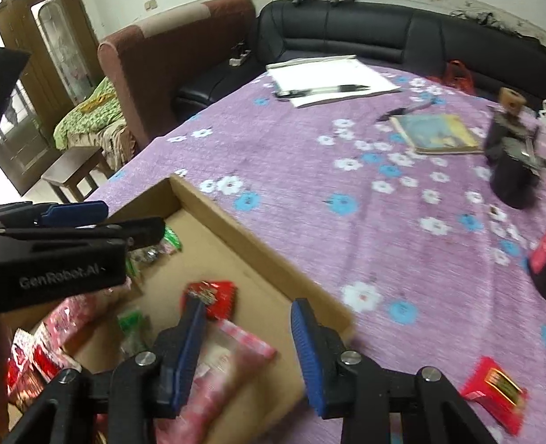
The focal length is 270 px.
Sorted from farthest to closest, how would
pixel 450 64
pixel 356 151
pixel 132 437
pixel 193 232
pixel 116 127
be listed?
pixel 116 127 > pixel 450 64 > pixel 356 151 > pixel 193 232 > pixel 132 437

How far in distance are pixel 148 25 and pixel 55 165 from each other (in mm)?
857

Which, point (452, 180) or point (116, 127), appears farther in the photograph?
point (116, 127)

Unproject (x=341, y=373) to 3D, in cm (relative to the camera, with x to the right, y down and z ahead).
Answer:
(2.3, 4.7, 7.5)

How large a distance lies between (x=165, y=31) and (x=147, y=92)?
31.1 centimetres

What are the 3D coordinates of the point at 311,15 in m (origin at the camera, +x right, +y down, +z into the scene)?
(0.218, -1.021, 1.070)

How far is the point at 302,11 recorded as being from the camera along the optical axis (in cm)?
108.9

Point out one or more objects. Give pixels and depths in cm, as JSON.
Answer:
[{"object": "red packet", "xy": [217, 297], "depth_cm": 17.8}]

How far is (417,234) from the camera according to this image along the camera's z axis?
20.5 centimetres

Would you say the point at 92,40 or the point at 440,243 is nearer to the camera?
the point at 440,243

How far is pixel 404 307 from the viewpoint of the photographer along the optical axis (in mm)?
168

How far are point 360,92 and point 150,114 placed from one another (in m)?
1.088

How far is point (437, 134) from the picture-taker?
291 mm

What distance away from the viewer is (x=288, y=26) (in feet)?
3.803

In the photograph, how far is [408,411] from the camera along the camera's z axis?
2.50 inches

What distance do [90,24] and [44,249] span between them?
3461mm

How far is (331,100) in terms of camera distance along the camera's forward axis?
379 millimetres

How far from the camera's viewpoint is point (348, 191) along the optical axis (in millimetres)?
247
